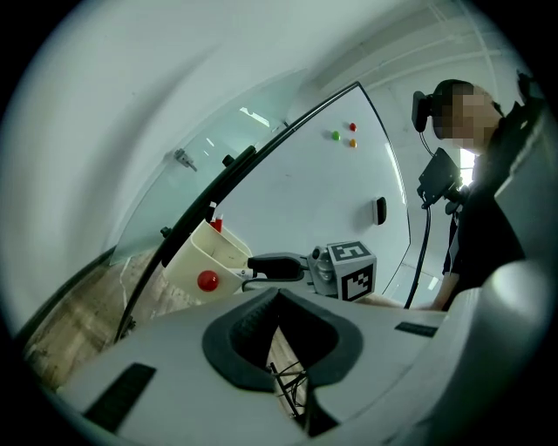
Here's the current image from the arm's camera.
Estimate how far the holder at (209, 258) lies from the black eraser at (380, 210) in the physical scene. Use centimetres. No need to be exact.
In the real scene, the black eraser at (380, 210) and the holder at (209, 258) are separated by 57 cm, point to point.
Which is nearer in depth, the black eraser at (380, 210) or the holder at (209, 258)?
Looking at the black eraser at (380, 210) and the holder at (209, 258), the camera sits closer to the holder.
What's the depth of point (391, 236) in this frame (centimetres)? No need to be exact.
In this image, the depth of point (391, 236) is roughly 58 cm.
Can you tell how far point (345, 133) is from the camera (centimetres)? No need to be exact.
From where the picture was taken, point (345, 133) is about 34 cm away.
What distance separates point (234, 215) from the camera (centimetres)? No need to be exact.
Seen from the camera, point (234, 215) lies at a depth of 28 cm.
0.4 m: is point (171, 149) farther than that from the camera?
Yes.
